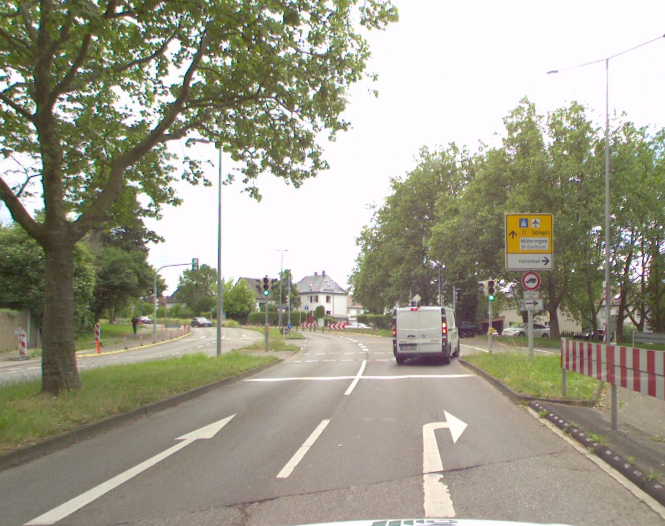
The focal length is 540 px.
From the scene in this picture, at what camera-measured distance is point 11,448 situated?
6.72 metres

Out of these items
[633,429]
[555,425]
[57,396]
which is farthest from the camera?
[57,396]

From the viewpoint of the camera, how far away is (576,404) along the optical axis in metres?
8.63

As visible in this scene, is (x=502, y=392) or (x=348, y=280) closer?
(x=502, y=392)

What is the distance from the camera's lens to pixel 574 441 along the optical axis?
5.95m

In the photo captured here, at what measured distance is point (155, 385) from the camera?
11921mm

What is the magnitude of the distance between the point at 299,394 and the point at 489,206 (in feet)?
87.8

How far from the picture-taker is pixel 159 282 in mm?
49579

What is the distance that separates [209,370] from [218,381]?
1.43 metres

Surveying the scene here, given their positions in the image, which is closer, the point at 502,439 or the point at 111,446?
the point at 502,439

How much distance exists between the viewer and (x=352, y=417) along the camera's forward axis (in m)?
8.40

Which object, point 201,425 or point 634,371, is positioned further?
point 201,425

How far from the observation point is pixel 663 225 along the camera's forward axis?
38303 millimetres

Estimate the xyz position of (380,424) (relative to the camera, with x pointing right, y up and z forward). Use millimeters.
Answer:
(755, -2372, 7800)

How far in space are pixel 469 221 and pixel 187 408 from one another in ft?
92.9

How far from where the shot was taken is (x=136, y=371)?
15.5 meters

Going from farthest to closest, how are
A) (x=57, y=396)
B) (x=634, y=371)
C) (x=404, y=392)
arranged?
(x=404, y=392) > (x=57, y=396) > (x=634, y=371)

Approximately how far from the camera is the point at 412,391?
11231 millimetres

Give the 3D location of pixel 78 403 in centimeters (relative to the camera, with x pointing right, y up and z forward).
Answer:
(-391, -221, 891)

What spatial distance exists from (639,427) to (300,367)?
12.9 m

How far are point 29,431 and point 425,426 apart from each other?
5.10m

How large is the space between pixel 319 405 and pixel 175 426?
8.28 ft

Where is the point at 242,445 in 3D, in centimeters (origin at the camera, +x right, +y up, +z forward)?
(-108, -228, 679)
